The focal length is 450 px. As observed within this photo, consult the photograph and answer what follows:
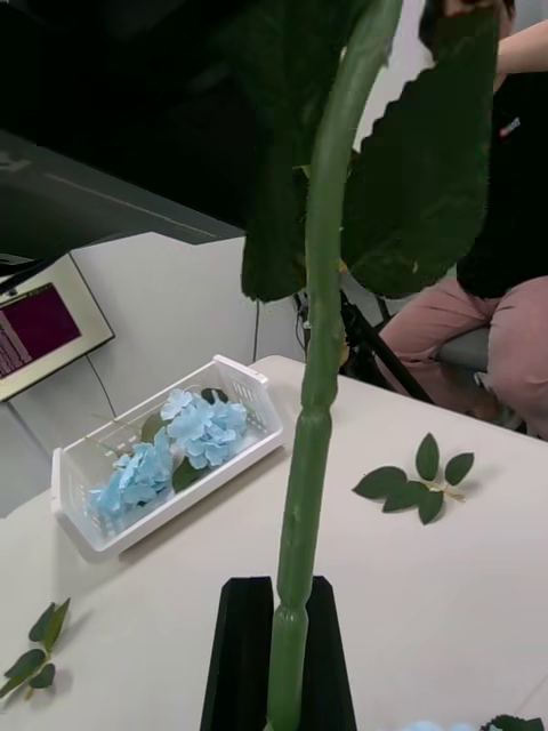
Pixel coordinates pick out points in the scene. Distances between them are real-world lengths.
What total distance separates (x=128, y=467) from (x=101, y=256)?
1.761m

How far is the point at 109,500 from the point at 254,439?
255 mm

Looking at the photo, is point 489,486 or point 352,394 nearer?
point 489,486

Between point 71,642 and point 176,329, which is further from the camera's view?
point 176,329

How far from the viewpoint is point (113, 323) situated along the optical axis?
229.8 centimetres

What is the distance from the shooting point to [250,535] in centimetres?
58.8

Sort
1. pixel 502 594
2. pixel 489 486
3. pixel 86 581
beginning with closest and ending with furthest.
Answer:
1. pixel 502 594
2. pixel 489 486
3. pixel 86 581

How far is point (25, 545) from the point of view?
0.812 m

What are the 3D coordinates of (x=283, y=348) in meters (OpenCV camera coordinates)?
(0.092, -0.110, 2.715)

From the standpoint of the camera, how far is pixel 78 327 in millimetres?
2153

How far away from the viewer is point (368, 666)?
38.1 cm

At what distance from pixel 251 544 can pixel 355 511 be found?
13.9cm

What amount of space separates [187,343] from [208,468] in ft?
5.869

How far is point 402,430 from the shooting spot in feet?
2.141

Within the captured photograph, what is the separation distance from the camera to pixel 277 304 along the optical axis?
2639mm

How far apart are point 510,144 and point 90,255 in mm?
1822

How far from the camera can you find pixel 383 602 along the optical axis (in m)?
0.427

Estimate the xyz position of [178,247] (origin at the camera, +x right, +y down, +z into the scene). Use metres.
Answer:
(-0.469, -0.626, 2.344)

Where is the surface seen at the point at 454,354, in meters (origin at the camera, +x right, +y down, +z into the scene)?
(0.587, -0.039, 1.408)

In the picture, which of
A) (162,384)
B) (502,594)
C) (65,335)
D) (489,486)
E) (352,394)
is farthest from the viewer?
(162,384)

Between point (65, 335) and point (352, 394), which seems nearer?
point (352, 394)

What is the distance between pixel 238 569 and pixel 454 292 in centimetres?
120.5

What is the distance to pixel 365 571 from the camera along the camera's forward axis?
0.467 m
